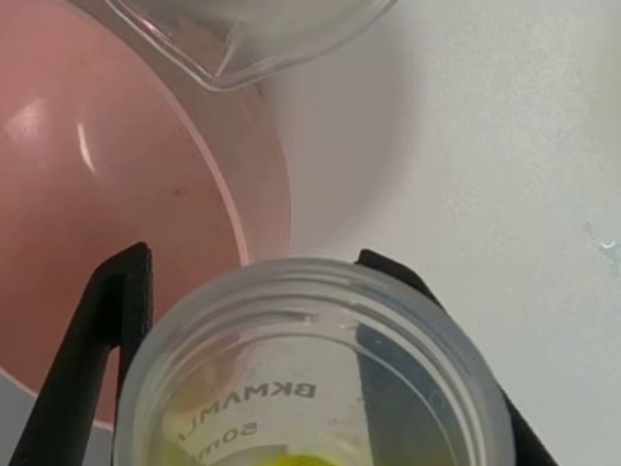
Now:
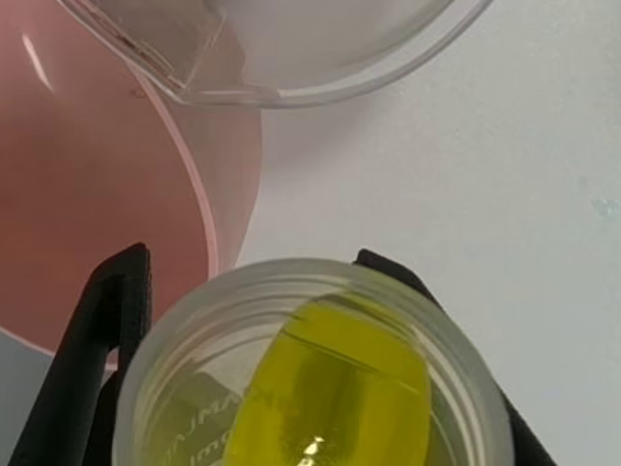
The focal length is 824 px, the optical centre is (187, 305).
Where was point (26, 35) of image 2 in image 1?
[81, 132]
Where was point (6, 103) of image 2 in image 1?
[64, 205]
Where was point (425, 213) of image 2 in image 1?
[447, 278]
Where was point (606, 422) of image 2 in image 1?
out of view
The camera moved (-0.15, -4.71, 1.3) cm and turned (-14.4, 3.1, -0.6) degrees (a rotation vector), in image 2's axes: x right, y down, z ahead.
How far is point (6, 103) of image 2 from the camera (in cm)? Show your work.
Match in image 1: (64, 205)
Lens distortion: small
Corrected for the turn = (64, 205) rotated by (14.4, -3.1, 0.6) degrees = (10, -21)
Parallax in y = -21 - 103 = -124 px
Pixels from centre = -21 - 305 = -326 px
Depth = (focal length * move down - pixels from centre * move ahead) / parallax = (824 * (-4.71) - (-326) * 1.3) / (-124) = (-3881.04 - (-423.8)) / (-124) = -3457.24 / (-124) = 27.9 cm
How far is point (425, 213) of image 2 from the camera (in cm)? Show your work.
Match in image 1: (447, 278)
Lens distortion: small
Corrected for the turn = (447, 278) rotated by (14.4, -3.1, 0.6) degrees = (409, 69)
Parallax in y = 69 - 213 = -144 px
Pixels from centre = 69 - 305 = -236 px
Depth = (focal length * move down - pixels from centre * move ahead) / parallax = (824 * (-4.71) - (-236) * 1.3) / (-144) = (-3881.04 - (-306.8)) / (-144) = -3574.24 / (-144) = 24.8 cm
